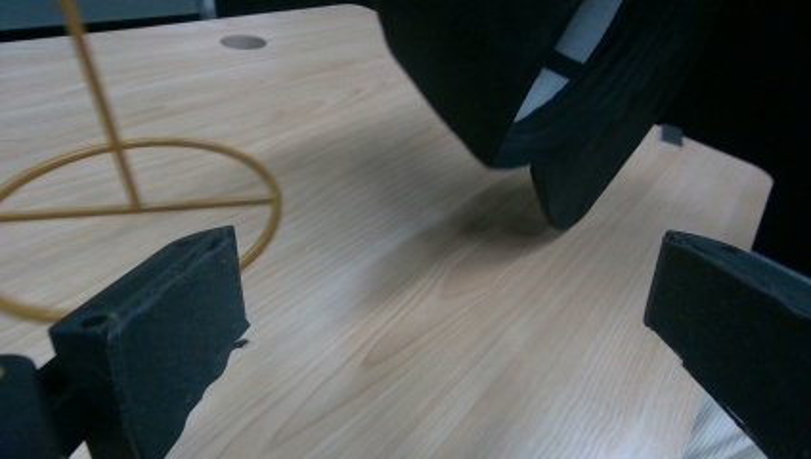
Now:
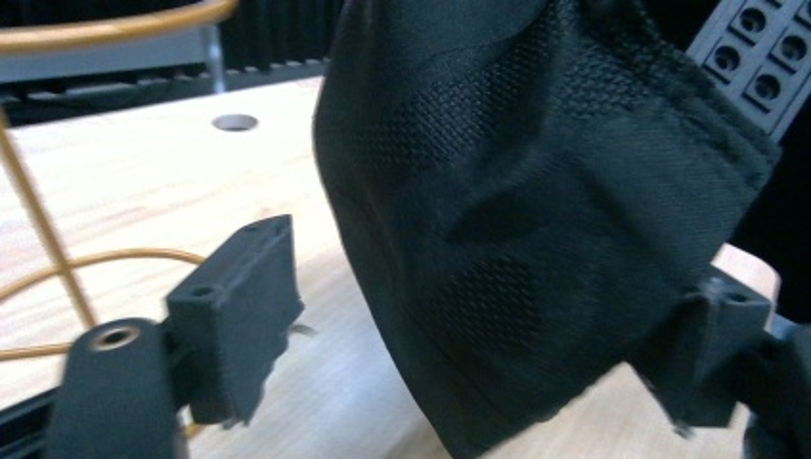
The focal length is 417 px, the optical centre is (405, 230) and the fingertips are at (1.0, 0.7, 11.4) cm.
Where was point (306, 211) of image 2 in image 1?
[321, 114]
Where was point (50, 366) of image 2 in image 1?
[94, 224]
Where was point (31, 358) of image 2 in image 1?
[78, 217]
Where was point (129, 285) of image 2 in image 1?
[155, 168]
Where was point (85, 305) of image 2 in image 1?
[129, 177]
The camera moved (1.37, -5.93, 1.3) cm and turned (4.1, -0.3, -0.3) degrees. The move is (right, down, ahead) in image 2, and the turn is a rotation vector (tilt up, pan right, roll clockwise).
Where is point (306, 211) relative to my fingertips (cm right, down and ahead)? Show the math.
Match in image 1: (321, 114)
Lens distortion: small
Corrected for the turn = (321, 114) rotated by (-4.1, 0.3, 0.3) degrees = (325, 145)
Disparity in y = 145 - 211 = -66 px
Pixels from centre = 145 - 230 = -85 px
Depth = (focal length * move down - pixels from centre * move ahead) / disparity = (417 * (-5.93) - (-85) * 1.3) / (-66) = (-2472.81 - (-110.5)) / (-66) = -2362.31 / (-66) = 35.8 cm
Right of the camera = (x - centre x) * depth / focal length = (306 - 405) * 35.8 / 417 = -8.5 cm
Down from the camera = (y - centre y) * depth / focal length = (211 - 230) * 35.8 / 417 = -1.6 cm
Offset = (right, down, depth) - fingertips = (-8.5, -1.6, 35.8) - (1.0, 0.7, 11.4) = (-9.5, -2.3, 24.4) cm
Is that point where the fingertips would close? no
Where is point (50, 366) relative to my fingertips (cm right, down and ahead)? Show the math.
Match in image 1: (94, 224)
Lens distortion: small
Corrected for the turn = (94, 224) rotated by (-4.1, 0.3, 0.3) degrees = (97, 252)
Disparity in y = 252 - 366 = -114 px
Pixels from centre = 252 - 230 = 22 px
Depth = (focal length * move down - pixels from centre * move ahead) / disparity = (417 * (-5.93) - 22 * 1.3) / (-114) = (-2472.81 - 28.6) / (-114) = -2501.41 / (-114) = 21.9 cm
Right of the camera ~ -18.9 cm
Down from the camera ~ 7.2 cm
Offset = (right, down, depth) - fingertips = (-18.9, 7.2, 21.9) - (1.0, 0.7, 11.4) = (-19.9, 6.5, 10.5) cm
Is that point where the fingertips would close? no
